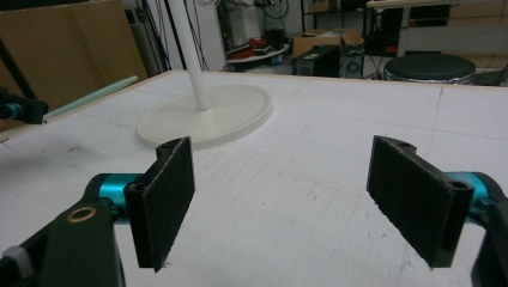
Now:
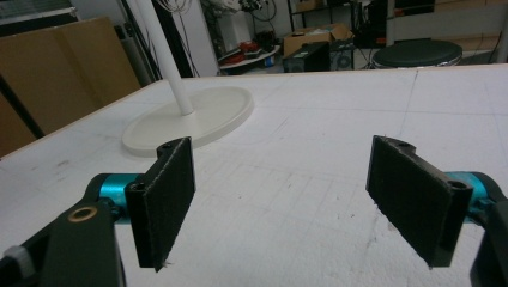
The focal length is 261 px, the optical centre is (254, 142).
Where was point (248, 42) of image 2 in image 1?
[257, 38]
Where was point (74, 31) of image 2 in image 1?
[85, 11]
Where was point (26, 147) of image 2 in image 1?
[35, 128]
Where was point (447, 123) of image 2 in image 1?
[477, 147]
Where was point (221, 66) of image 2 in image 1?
[228, 60]
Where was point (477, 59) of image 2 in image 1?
[486, 76]
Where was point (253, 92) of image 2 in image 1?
[272, 93]
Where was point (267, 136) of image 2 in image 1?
[289, 142]
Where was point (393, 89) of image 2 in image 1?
[418, 104]
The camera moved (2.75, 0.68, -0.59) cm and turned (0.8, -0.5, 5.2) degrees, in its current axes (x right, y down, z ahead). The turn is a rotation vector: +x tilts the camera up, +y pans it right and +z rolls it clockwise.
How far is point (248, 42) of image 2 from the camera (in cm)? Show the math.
Same point in image 1: (257, 38)
Lens distortion: small
Corrected for the turn = (257, 38) rotated by (-0.8, 0.5, -5.2) degrees = (250, 42)
Disparity in x = 250 − 248 = 2 px, too small to triangulate
Estimated depth ≈ 307.5 cm
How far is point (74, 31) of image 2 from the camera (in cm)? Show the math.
Same point in image 1: (85, 11)
Lens distortion: small
Corrected for the turn = (85, 11) rotated by (-0.8, 0.5, -5.2) degrees = (78, 32)
Disparity in x = 78 − 74 = 4 px, too small to triangulate
Estimated depth ≈ 173.5 cm
